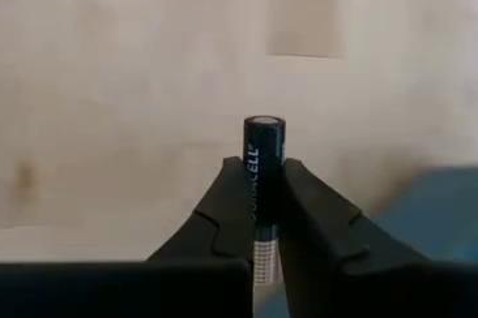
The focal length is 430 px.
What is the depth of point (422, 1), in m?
0.26
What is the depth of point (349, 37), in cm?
24.3
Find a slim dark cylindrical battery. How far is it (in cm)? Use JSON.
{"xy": [263, 125], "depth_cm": 10.0}
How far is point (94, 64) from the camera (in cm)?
19.3
